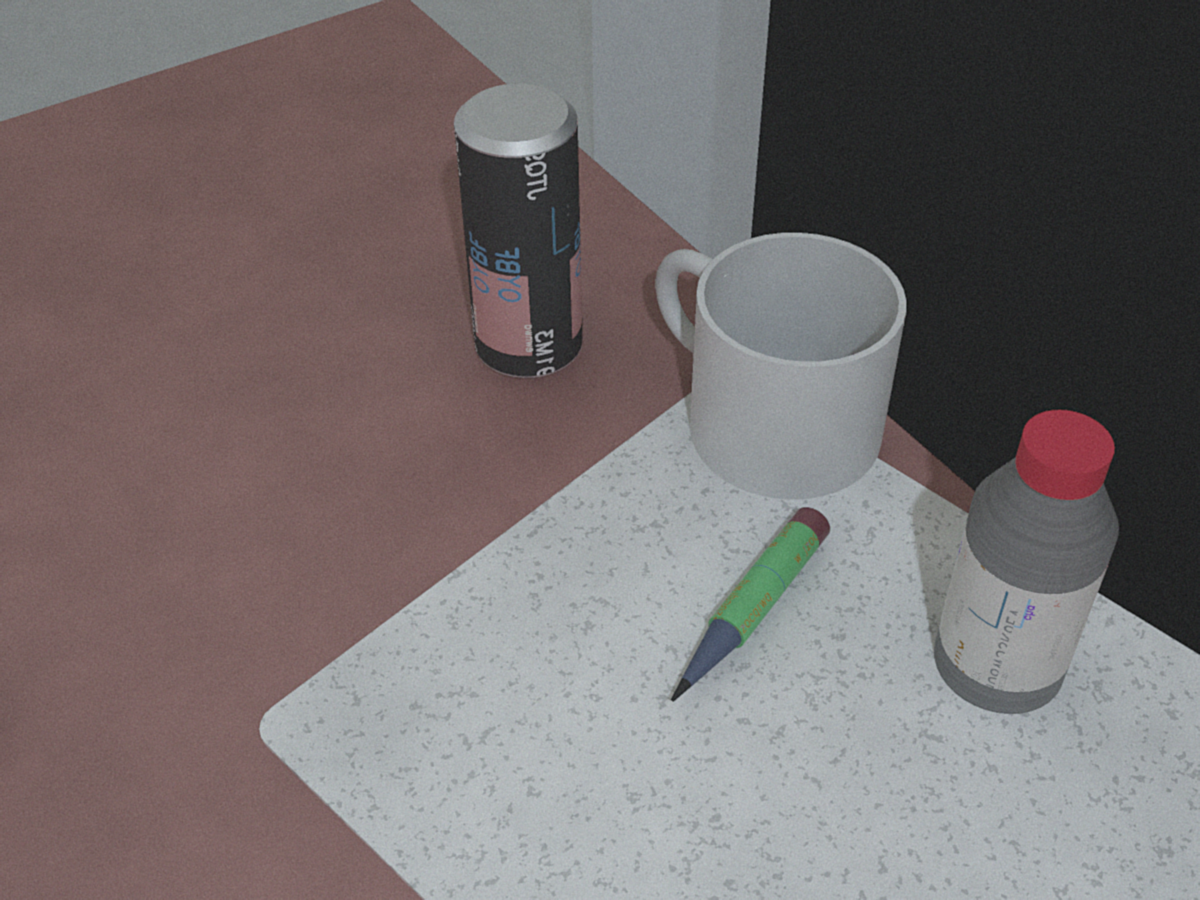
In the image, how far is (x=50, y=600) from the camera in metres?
0.61

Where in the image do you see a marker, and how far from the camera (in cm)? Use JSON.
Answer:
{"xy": [757, 593], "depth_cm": 58.2}

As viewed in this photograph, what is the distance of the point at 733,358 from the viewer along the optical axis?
1.954 feet

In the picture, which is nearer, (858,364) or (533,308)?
(858,364)

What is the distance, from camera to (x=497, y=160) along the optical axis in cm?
60.6

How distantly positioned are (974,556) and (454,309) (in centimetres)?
31.9

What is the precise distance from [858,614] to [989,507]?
0.336 feet

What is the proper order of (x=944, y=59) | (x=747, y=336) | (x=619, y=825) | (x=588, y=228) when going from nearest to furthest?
(x=619, y=825) → (x=747, y=336) → (x=588, y=228) → (x=944, y=59)

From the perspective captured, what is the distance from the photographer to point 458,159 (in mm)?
626

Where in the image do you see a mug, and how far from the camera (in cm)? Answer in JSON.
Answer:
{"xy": [777, 401], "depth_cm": 59.9}

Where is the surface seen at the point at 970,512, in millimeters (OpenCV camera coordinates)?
(133, 22, 521)

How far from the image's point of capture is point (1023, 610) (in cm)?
51.6

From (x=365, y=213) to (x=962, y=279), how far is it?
0.52 m

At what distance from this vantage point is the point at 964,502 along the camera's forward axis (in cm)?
64.0

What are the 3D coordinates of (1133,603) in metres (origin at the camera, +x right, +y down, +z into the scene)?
(0.402, 0.116, 1.094)

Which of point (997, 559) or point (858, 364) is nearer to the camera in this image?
point (997, 559)

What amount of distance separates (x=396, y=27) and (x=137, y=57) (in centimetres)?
184.1

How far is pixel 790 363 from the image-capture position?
58.4 centimetres

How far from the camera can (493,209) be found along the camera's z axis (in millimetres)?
625
